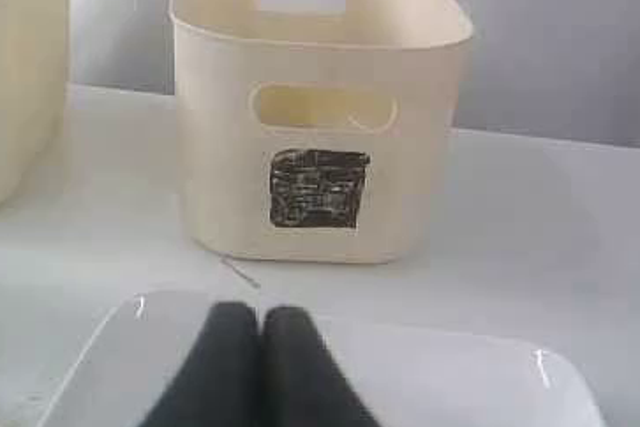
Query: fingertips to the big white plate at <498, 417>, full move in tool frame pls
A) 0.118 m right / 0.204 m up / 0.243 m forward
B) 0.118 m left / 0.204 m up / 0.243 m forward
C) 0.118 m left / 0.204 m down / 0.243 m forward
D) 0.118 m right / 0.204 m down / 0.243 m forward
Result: D
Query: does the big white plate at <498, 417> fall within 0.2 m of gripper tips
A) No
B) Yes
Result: A
